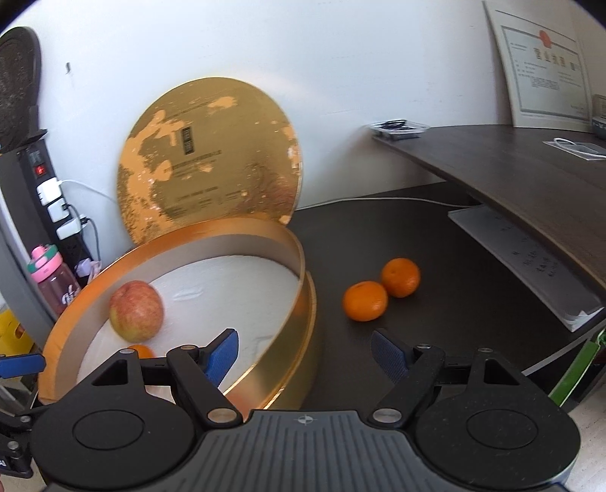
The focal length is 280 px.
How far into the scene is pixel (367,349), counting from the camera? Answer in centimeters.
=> Pixel (367,349) sits about 25.8 cm away.
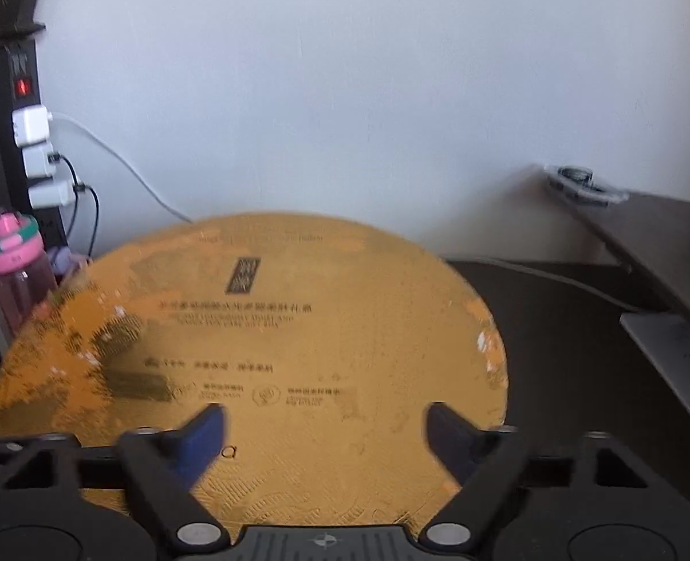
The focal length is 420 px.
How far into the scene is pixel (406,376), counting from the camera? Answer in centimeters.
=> Pixel (406,376) sits about 23.4 cm away.
